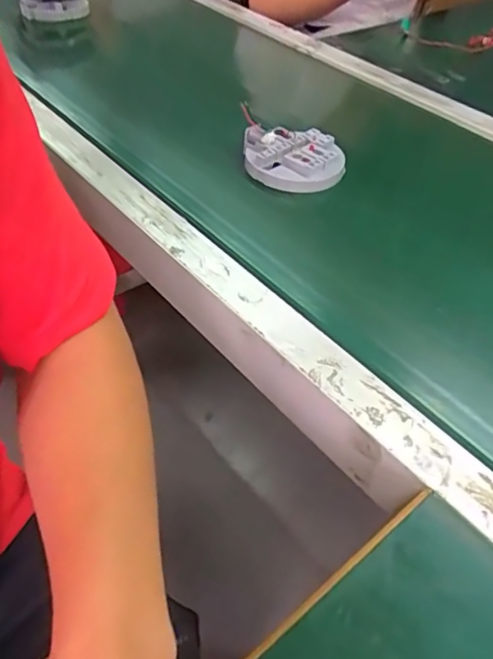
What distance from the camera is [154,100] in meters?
1.297

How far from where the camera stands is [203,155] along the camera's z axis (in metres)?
1.254

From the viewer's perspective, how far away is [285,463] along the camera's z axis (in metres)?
1.170

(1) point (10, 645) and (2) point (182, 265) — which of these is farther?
(2) point (182, 265)

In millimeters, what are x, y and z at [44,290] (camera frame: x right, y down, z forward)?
(-106, -21, 293)

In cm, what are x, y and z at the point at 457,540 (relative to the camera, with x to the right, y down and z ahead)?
(11.6, 11.5, 30.4)

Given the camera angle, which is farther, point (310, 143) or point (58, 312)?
point (310, 143)

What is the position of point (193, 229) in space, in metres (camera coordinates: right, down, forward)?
(-0.048, -0.090, 0.499)

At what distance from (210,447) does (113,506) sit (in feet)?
3.311

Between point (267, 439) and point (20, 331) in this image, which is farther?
point (267, 439)

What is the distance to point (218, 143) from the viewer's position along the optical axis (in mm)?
1223

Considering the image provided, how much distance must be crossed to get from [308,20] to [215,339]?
96.5cm

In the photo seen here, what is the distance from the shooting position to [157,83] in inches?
50.40

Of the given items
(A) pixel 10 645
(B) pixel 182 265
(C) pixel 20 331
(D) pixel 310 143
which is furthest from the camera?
(D) pixel 310 143

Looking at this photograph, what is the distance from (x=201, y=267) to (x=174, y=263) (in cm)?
2.9

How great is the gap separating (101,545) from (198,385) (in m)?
1.053

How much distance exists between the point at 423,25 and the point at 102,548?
1358 mm

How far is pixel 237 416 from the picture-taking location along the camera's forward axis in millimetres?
1248

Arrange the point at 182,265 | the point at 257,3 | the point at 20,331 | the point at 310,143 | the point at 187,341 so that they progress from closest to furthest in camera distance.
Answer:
1. the point at 20,331
2. the point at 182,265
3. the point at 310,143
4. the point at 257,3
5. the point at 187,341

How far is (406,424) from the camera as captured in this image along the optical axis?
1.184 ft

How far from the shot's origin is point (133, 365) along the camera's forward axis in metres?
0.348

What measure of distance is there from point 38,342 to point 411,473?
232mm

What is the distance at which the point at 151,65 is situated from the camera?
4.180 ft
